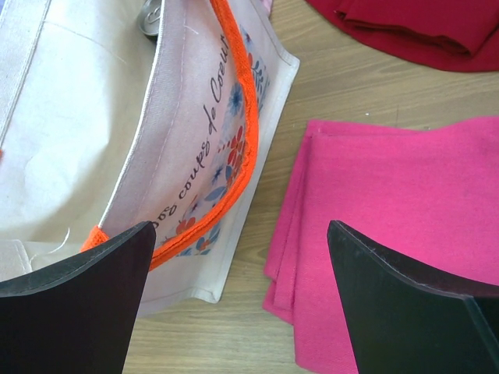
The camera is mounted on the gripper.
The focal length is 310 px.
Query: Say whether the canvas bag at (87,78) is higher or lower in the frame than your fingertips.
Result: higher
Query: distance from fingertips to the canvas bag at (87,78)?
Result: 245 mm
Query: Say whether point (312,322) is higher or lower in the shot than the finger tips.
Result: lower
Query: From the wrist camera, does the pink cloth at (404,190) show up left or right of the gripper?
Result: right
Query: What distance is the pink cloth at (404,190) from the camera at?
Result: 313 mm
